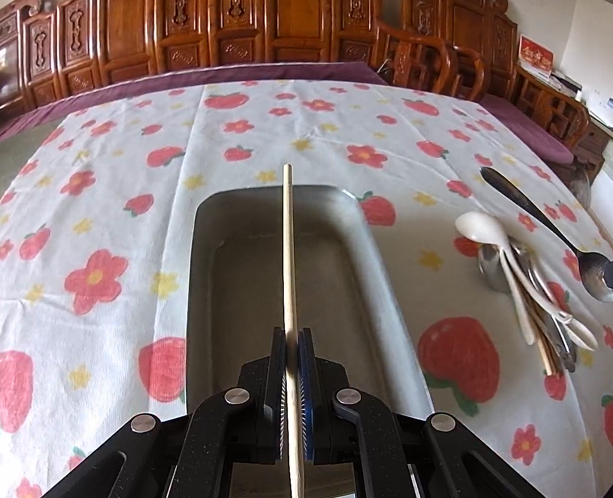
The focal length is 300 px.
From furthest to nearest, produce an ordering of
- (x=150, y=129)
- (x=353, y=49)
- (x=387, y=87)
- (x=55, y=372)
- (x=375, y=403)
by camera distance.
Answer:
(x=353, y=49)
(x=387, y=87)
(x=150, y=129)
(x=55, y=372)
(x=375, y=403)

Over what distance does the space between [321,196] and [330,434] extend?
0.20 m

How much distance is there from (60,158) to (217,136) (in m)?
0.27

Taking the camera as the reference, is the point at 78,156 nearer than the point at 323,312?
No

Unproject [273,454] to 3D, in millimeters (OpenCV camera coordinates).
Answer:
(-7, 49, 59)

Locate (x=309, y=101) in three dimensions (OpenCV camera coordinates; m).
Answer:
(0.007, -0.259, 0.489)

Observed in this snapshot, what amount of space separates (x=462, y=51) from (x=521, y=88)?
0.81 metres

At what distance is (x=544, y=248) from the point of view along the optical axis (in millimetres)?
303

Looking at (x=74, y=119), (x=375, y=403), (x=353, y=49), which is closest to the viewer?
(x=375, y=403)

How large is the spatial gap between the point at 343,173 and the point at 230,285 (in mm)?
194

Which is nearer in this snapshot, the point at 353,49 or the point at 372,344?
the point at 372,344

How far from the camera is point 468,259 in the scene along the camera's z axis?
0.28m

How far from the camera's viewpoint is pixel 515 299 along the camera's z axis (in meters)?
0.24

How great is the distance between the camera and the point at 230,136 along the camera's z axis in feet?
1.27

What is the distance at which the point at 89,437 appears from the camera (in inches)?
5.41

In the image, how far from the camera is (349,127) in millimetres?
432

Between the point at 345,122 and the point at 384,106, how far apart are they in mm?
132

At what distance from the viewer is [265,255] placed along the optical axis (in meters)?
0.25

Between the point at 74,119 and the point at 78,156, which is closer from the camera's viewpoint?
the point at 78,156

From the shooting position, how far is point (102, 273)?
22.7 centimetres

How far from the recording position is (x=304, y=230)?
26.5 centimetres

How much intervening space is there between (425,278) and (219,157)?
10.71 inches

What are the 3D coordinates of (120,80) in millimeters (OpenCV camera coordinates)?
(-765, -721, 949)
